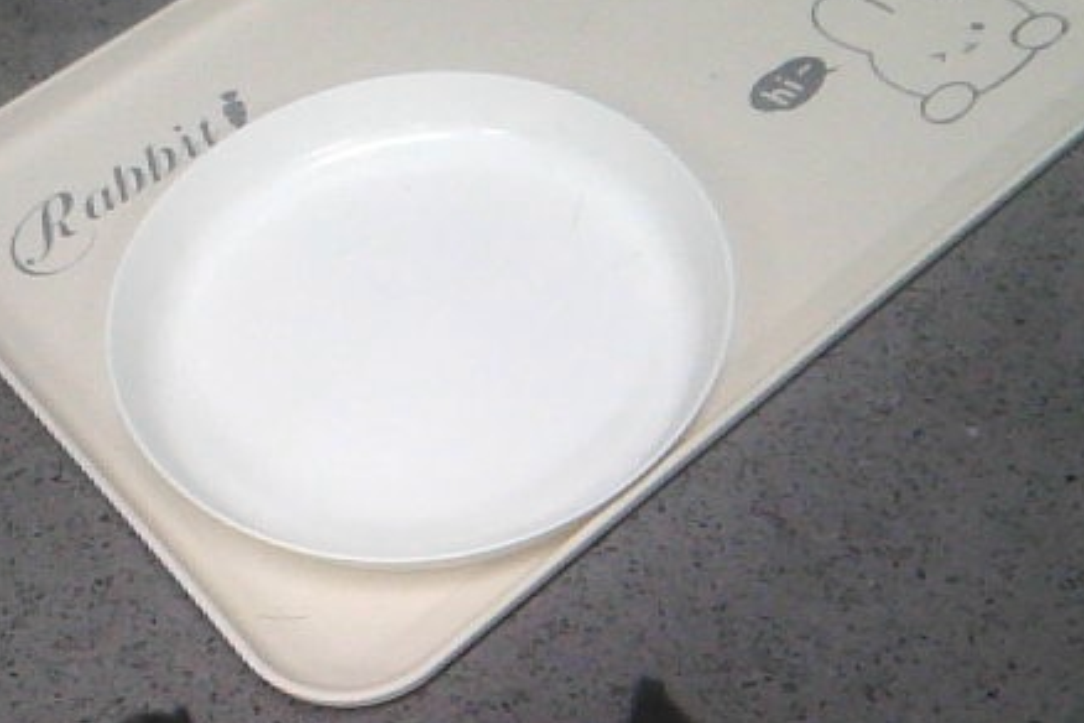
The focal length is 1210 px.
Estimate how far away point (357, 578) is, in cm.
33.0
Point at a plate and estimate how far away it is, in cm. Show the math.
Position in the image: (417, 308)
Endpoints: (107, 345), (731, 293)
Apparent span = √((731 − 107)² + (345 − 293)²) = 626 px
True span ≈ 18.2 cm
Distance from the camera = focal length × true span ÷ apparent span = 1210 × 18.2 ÷ 626 = 35.2 cm
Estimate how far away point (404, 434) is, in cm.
35.1
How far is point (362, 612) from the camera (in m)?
0.324
